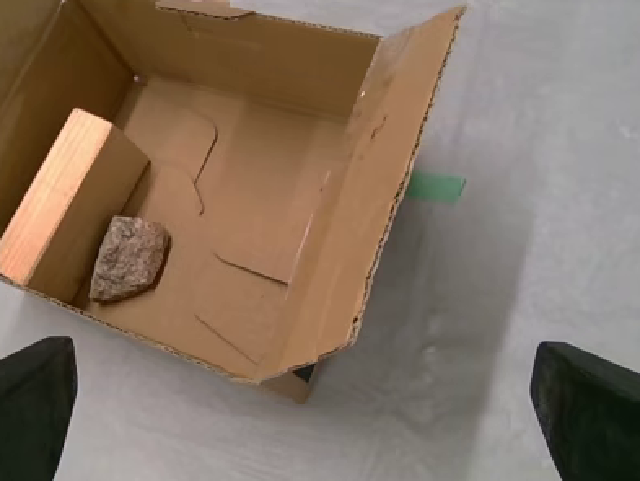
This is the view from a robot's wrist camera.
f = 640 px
Query: Next: overall length of the wooden block @ (85, 181). In cm, please. Answer in JSON.
Result: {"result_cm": 12.1}
